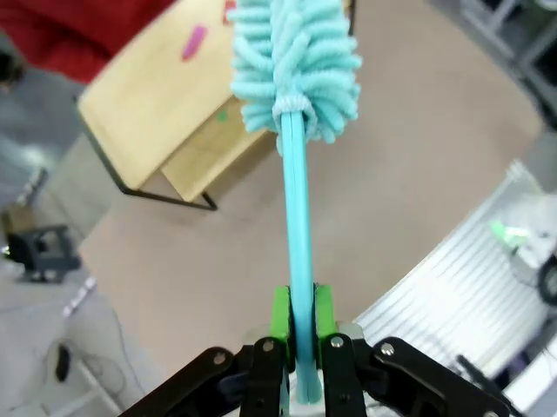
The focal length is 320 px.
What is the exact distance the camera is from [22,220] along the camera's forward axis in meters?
1.76

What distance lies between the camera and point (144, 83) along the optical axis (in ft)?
1.27

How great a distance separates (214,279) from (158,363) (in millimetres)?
293

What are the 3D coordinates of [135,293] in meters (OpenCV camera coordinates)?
(-0.379, 0.204, 0.737)

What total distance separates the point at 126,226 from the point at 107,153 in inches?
16.18

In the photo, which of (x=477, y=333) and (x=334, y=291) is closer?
(x=334, y=291)

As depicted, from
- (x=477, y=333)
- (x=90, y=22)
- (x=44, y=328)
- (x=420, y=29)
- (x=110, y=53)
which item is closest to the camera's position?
(x=90, y=22)

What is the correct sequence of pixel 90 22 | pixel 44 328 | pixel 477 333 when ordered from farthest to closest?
pixel 44 328
pixel 477 333
pixel 90 22

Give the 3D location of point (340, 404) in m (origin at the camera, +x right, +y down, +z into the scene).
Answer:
(0.016, 0.053, 0.076)

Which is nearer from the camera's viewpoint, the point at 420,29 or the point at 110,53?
the point at 110,53

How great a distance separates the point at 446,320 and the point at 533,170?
4.282 ft

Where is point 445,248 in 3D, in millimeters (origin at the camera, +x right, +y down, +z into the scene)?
(439, 94, 774)

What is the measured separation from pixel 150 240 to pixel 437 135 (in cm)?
73.5

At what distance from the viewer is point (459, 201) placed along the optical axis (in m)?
0.65

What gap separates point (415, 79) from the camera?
2.202ft

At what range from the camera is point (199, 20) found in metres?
0.38

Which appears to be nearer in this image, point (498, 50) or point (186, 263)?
point (186, 263)

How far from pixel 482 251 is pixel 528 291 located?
0.740 ft

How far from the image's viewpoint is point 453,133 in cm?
65.3

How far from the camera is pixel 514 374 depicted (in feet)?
2.24

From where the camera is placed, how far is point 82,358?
1.72m

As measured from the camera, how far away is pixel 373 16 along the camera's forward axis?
0.69m

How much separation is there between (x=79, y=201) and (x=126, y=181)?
180.2cm
